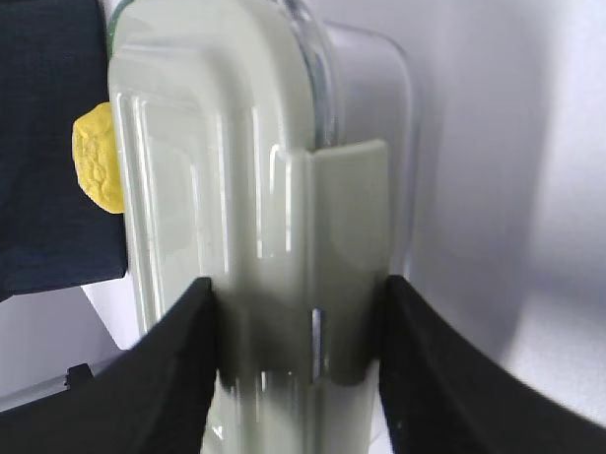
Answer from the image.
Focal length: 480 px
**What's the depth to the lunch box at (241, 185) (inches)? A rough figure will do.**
4 inches or so.

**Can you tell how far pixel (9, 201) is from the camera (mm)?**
About 338 millimeters from the camera.

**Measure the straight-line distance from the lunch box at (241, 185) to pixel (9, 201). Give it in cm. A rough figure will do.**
It comes to 31 centimeters.

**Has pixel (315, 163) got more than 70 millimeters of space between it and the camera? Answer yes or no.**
Yes

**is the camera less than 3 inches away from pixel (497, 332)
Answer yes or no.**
No

